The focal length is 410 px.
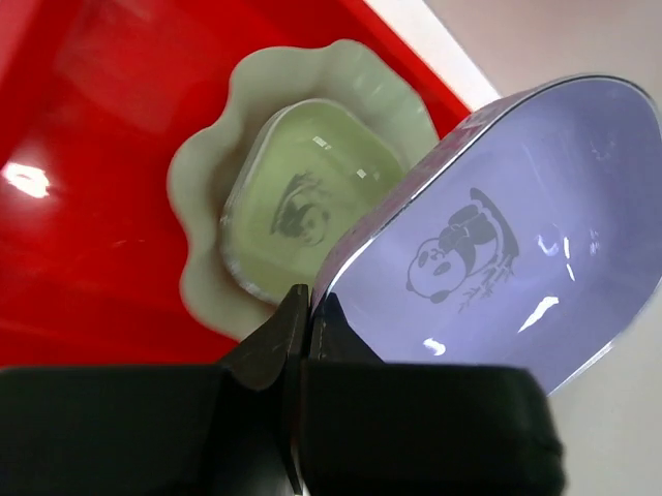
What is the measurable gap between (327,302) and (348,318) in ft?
0.161

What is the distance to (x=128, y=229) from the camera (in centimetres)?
26.7

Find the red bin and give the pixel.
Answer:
(83, 238)

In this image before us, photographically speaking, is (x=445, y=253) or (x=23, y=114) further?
(x=23, y=114)

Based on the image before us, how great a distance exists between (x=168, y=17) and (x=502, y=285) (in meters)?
0.253

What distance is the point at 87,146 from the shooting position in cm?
24.4

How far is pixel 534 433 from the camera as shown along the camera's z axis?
0.031m

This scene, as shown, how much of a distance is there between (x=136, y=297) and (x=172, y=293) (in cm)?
2.4

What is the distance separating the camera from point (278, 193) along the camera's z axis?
0.295 metres

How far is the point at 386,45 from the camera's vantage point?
0.267 metres

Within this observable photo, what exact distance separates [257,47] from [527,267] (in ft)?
0.762

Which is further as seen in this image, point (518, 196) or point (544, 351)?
point (544, 351)

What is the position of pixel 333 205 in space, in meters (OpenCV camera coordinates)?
(0.002, -0.037, 0.325)

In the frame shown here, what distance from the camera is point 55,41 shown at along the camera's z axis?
0.205 m

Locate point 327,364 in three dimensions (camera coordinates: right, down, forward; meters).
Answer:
(0.000, 0.010, 0.035)

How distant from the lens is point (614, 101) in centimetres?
13.4

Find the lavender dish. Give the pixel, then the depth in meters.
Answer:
[497, 238], 0.176 meters

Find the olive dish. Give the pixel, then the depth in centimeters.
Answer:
(311, 195), 31.2 centimeters

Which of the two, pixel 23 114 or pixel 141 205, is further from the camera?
pixel 141 205

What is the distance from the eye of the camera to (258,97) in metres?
0.234

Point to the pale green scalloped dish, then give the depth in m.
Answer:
(202,176), 0.224 m
